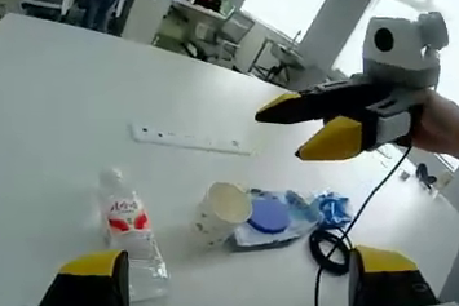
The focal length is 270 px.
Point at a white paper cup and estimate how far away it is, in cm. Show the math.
Position in the image: (224, 209)
Opposite edges: (205, 198), (235, 228)
Size in pixels = sqrt((235 - 205)**2 + (228 - 198)**2) = 42 px
Actual size ~ 5.5 cm
Distance = focal length * actual size / size in pixels = 270 * 5.5 / 42 = 35.4 cm
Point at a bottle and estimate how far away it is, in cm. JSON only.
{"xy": [129, 233], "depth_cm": 26.1}
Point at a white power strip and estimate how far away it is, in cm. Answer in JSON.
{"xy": [146, 134], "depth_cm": 51.0}
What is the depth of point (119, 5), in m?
2.525
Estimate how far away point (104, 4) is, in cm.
221.1
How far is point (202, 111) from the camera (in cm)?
71.5
